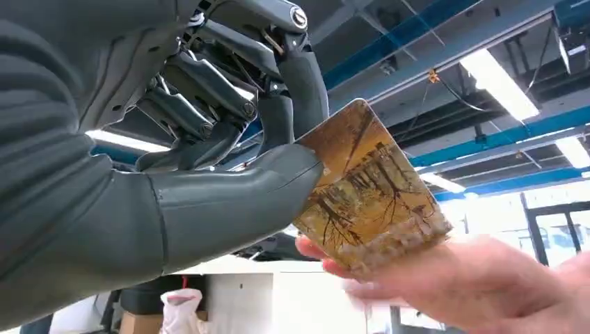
Point [305, 284] has a depth from the camera of 44.7 cm.
From the viewpoint of this photo, point [304, 291] is 44.3 cm away.
The photo places point [316, 284] at a depth of 45.7 cm.
Between point [305, 284] and point [316, 284], the distance is 2.0 cm.
